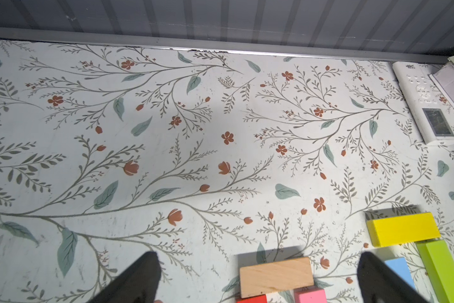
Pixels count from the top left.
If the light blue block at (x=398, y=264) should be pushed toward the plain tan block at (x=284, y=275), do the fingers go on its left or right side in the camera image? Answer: Right
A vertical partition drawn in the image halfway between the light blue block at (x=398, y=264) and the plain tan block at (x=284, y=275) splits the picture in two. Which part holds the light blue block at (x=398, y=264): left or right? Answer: Right
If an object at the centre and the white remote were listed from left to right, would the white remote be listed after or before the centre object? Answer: After
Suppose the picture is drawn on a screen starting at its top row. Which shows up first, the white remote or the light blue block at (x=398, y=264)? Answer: The white remote
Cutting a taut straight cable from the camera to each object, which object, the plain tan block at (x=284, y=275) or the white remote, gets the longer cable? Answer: The white remote
